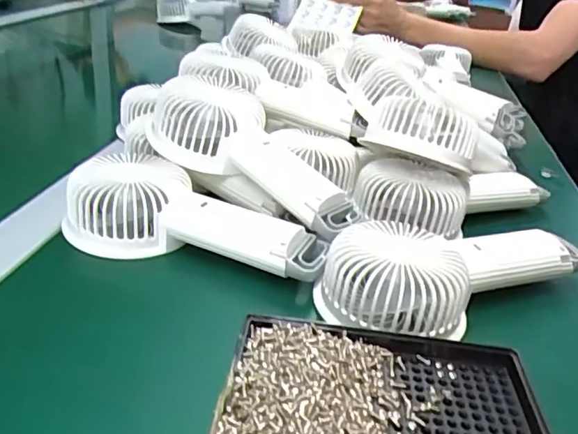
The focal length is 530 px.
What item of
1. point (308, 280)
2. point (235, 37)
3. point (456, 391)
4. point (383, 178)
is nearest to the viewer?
point (456, 391)

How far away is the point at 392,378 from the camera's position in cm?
25.4

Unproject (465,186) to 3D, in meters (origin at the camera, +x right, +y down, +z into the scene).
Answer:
(0.136, -0.023, 0.411)

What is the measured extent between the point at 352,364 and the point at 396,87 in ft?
0.90

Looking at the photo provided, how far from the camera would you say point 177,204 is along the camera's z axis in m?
0.34

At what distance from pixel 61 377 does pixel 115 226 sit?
0.396 ft

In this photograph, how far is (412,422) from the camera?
0.23 metres

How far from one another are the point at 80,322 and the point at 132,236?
0.269ft

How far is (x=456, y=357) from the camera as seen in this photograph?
0.27 meters

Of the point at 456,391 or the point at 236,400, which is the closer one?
the point at 236,400

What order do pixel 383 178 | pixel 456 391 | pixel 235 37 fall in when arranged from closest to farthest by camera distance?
pixel 456 391 → pixel 383 178 → pixel 235 37

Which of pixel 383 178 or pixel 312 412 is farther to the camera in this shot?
pixel 383 178

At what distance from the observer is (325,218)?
0.35 metres

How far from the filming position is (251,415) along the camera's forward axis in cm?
21.7

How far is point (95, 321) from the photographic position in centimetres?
36.9

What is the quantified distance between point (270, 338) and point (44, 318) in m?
0.20

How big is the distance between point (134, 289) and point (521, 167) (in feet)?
1.31

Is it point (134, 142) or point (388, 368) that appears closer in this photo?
point (388, 368)

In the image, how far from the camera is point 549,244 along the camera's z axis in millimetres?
350

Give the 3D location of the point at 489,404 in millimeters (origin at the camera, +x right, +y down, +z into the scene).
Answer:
(93, 86, 246)

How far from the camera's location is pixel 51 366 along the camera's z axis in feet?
1.22

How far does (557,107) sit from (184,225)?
3.211ft

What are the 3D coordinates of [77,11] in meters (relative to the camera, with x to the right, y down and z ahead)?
(-0.420, -0.408, 1.061)
